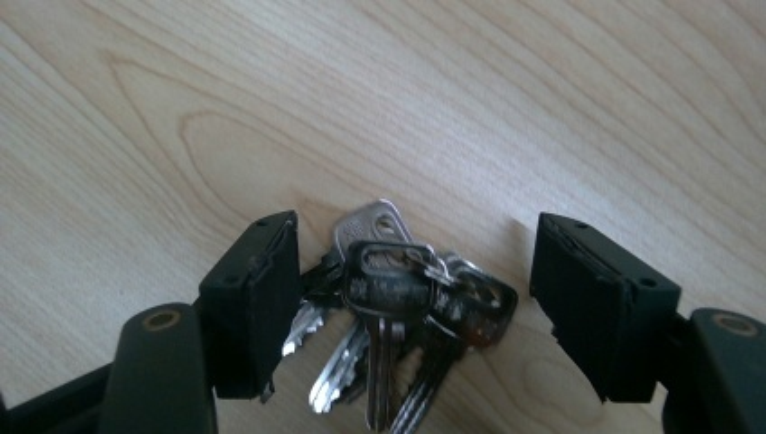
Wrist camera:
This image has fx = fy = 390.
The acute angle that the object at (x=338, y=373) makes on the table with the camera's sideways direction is 56 deg.
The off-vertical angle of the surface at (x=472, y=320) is 84 deg.
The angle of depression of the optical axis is 87 deg.
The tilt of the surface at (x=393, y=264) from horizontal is 11 deg.
